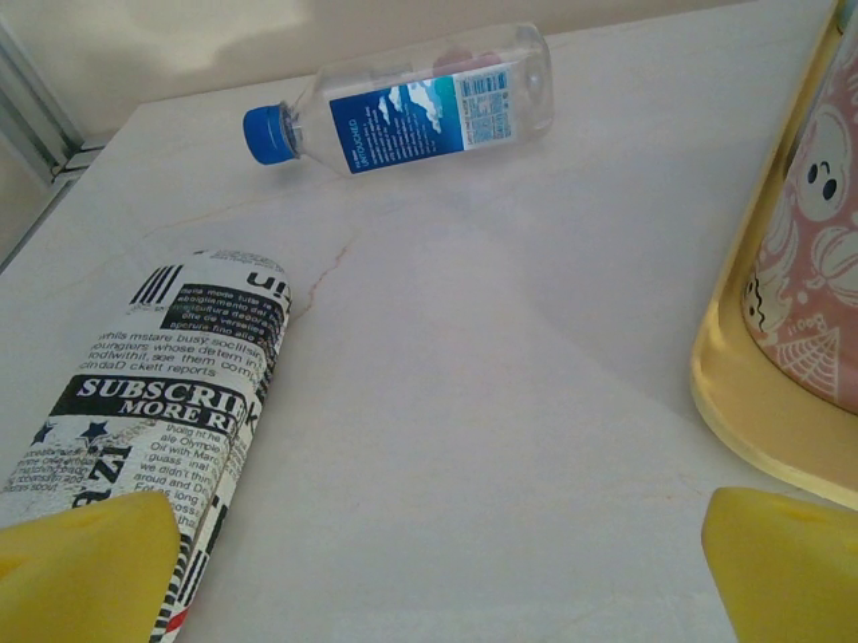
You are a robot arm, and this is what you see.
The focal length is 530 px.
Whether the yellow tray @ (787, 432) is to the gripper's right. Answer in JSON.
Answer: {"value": true}
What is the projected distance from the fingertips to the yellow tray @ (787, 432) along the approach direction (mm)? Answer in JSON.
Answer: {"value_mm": 61}
